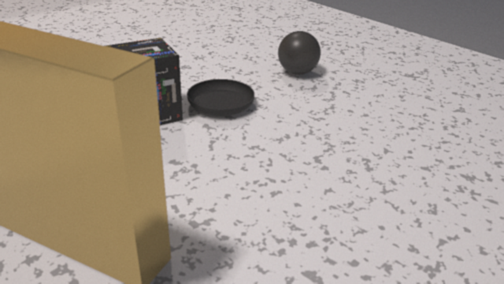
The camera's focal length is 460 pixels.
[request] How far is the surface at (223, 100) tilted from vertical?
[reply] 90 degrees
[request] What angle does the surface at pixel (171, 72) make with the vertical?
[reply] 0 degrees
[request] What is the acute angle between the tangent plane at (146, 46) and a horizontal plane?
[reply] 0 degrees
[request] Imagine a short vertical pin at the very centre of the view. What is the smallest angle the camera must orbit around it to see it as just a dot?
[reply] 57 degrees
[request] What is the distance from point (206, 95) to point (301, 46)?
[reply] 13 cm
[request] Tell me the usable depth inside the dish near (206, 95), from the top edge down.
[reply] 1 cm
